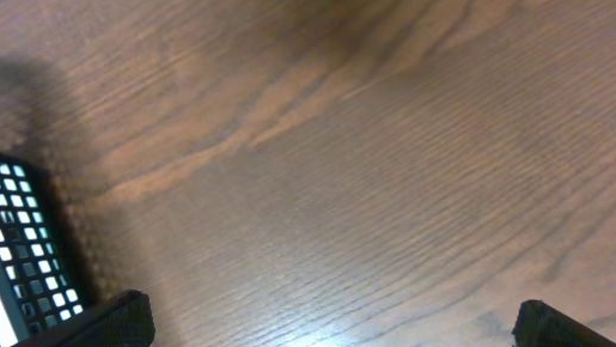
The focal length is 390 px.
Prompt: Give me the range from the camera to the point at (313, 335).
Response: The depth is 28.1 cm.

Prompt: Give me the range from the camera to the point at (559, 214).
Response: The depth is 26.1 cm.

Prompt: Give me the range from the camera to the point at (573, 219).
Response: The depth is 26.0 cm.

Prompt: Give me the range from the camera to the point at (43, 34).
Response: The depth is 32.0 cm.

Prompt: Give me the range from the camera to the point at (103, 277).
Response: The depth is 30.4 cm.

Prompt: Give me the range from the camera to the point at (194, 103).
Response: The depth is 30.0 cm.

